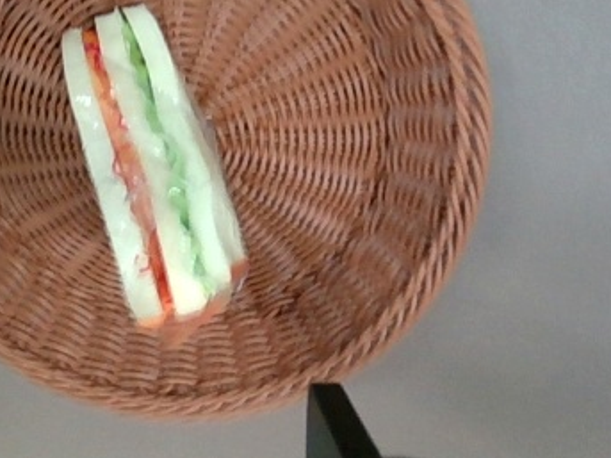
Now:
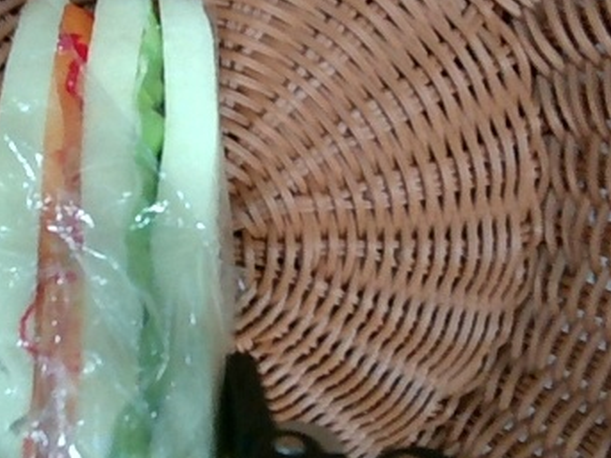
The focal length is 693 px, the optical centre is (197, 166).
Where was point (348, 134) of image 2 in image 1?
[245, 48]
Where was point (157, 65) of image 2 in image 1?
[134, 43]
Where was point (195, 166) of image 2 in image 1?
[162, 83]
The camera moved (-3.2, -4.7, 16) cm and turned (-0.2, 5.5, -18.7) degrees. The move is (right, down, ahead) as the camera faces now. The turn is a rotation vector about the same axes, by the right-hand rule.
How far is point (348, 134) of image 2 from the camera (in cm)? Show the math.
Match in image 1: (245, 48)
Lens distortion: small
Corrected for the turn = (245, 48) rotated by (0.2, -5.5, 18.7) degrees = (215, 57)
Shift in x = 215 − 348 = -133 px
Pixels from centre = 215 − 197 = 18 px
Depth = (focal length × move right − pixels from centre × move ahead) / shift = (693 × (-3.2) − 18 × 16) / (-133) = (-2217.6 − 288) / (-133) = -2505.6 / (-133) = 18.8 cm
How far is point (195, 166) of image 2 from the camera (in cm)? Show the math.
Match in image 1: (162, 83)
Lens distortion: small
Corrected for the turn = (162, 83) rotated by (0.2, -5.5, 18.7) degrees = (125, 62)
Shift in y = 62 − 166 = -104 px
Pixels from centre = 62 − 166 = -104 px
Depth = (focal length × move down − pixels from centre × move ahead) / shift = (693 × (-4.7) − (-104) × 16) / (-104) = (-3257.1 − (-1664)) / (-104) = -1593.1 / (-104) = 15.3 cm
